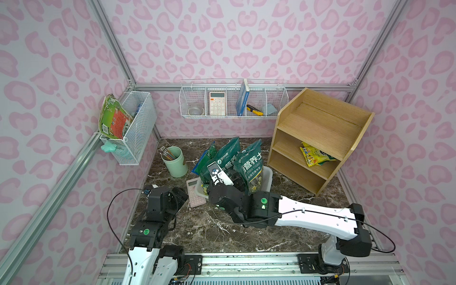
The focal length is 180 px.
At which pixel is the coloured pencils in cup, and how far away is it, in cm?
(167, 155), 93.3 cm
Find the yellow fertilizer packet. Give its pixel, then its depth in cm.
(313, 156), 86.4 cm
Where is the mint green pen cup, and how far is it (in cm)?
(177, 167), 98.0 cm
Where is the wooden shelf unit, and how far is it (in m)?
(315, 134), 0.795 m
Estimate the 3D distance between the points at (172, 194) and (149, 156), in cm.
63.4
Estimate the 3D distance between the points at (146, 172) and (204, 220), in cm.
52.0
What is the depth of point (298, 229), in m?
0.84
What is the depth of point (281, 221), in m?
0.42
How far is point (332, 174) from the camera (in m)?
0.78
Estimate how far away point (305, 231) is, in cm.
83.5
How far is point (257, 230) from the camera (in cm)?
84.3
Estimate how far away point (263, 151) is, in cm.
115.7
